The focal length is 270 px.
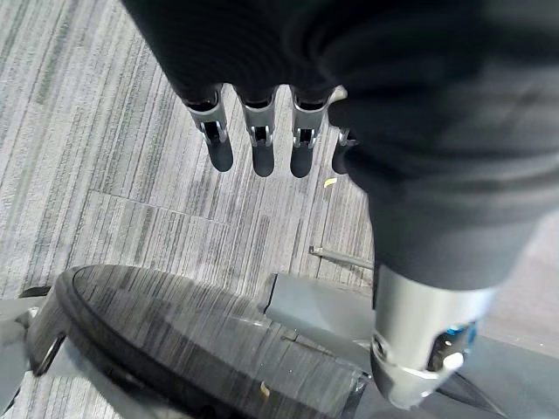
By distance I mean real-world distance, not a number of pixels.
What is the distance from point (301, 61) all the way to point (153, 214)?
1.816ft

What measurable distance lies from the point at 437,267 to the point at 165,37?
85 mm

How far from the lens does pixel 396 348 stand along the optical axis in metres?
0.090

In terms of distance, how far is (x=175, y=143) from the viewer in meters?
0.566

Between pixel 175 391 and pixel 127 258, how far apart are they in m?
0.498

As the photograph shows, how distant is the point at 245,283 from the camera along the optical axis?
683mm

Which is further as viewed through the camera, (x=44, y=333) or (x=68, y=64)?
(x=68, y=64)

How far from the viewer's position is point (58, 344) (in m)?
0.142

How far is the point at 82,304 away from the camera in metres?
0.137

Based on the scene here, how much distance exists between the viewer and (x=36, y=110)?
44.2 cm

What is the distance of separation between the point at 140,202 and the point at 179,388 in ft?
1.657

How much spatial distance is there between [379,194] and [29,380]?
657 millimetres

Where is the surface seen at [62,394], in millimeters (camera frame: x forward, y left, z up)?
(485, 402, -301)

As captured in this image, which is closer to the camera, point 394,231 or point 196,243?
point 394,231

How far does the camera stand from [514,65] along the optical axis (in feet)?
0.130

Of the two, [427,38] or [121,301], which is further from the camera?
[121,301]

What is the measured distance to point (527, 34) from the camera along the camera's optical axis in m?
0.037

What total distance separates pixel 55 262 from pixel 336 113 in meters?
0.578

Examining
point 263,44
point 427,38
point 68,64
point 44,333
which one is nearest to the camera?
point 427,38

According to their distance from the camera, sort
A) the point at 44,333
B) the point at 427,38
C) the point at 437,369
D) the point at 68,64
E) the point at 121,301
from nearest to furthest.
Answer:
the point at 427,38 < the point at 437,369 < the point at 44,333 < the point at 121,301 < the point at 68,64

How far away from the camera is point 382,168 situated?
6.0cm

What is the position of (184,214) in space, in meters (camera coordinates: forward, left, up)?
(0.583, 0.218, 0.025)

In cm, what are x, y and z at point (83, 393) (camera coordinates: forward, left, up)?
(50.4, 37.7, -31.0)
